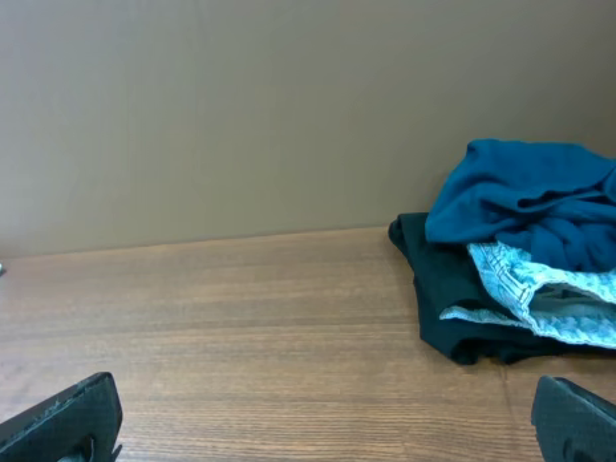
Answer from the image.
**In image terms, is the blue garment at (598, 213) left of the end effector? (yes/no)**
no

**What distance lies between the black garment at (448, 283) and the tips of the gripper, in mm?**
327 mm

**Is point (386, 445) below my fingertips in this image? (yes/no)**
yes

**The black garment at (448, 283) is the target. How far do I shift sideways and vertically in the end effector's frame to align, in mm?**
right 104 mm; down 136 mm

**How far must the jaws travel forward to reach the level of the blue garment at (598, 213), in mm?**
242 mm

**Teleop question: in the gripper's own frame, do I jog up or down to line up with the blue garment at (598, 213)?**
down

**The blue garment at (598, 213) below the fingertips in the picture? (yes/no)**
no

